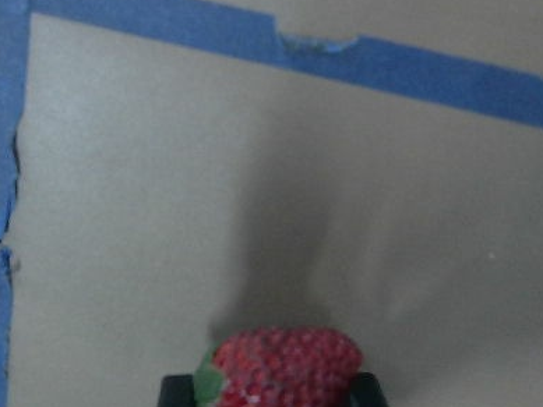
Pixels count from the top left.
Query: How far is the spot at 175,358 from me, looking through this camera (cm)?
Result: 16.4 cm
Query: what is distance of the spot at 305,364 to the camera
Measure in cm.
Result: 14.1 cm
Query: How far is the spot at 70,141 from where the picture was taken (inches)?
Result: 5.5 in
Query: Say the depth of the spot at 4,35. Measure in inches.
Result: 5.1 in
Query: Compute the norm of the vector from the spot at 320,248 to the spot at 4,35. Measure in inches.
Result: 3.2 in
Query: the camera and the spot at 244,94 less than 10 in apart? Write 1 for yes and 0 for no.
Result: 1
